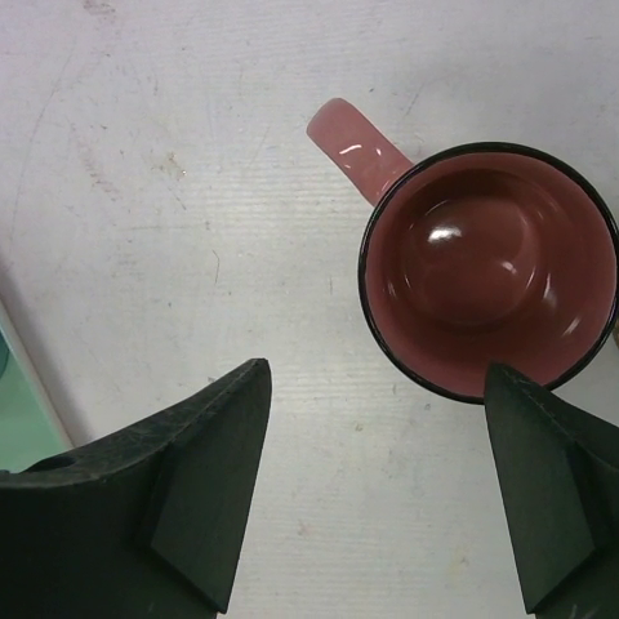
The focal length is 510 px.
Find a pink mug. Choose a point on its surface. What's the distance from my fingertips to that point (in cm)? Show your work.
Where the fingertips would meet: pixel (376, 371), depth ≈ 14.9 cm
Pink mug: pixel (490, 263), depth ≈ 27.2 cm
Ahead = object depth - fingertip depth = 27.2 - 14.9 = 12.3 cm
Right of the fingertips ≈ 5.9 cm
Down from the fingertips ≈ -4.2 cm
Distance = sqrt(ahead^2 + right^2 + down^2) = sqrt(12.3^2 + 5.9^2 + (-4.2)^2) = 14.3 cm
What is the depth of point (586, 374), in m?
0.283
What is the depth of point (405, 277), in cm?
27.6
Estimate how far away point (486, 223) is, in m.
0.268
